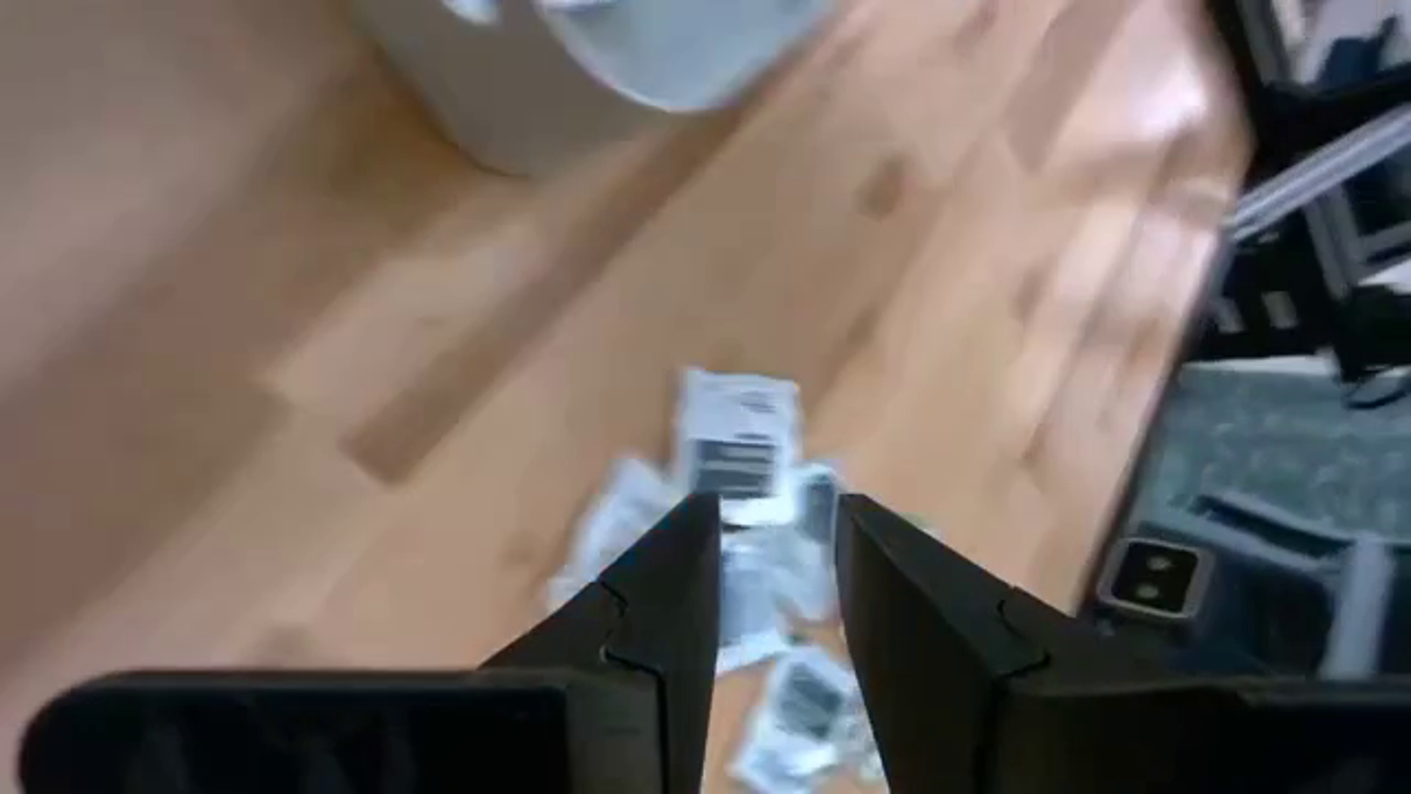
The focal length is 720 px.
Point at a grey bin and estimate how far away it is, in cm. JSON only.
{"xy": [541, 76], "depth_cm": 14.8}
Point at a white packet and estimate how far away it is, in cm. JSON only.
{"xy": [737, 409], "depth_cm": 25.5}
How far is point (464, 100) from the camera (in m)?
0.177
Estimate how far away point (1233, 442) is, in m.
1.957
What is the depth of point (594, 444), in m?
0.224
